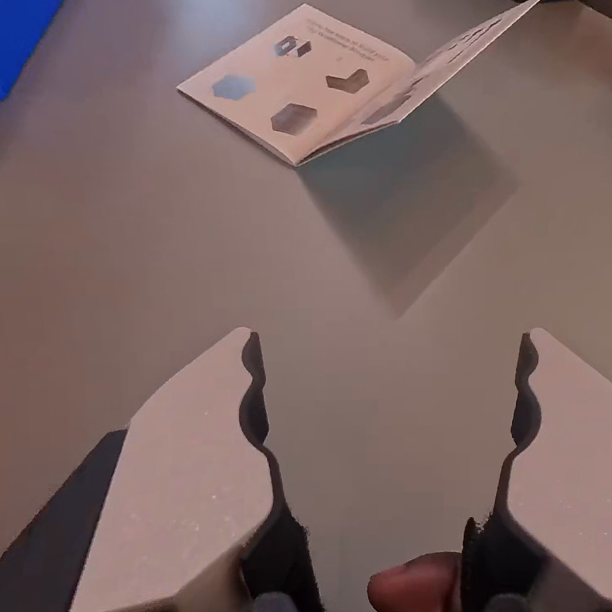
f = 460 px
the spot at pixel <598, 380> depth (from camera)	9.1 cm.
the spot at pixel <542, 58> depth (from camera)	31.9 cm.
the spot at pixel <567, 382> depth (from camera)	9.1 cm.
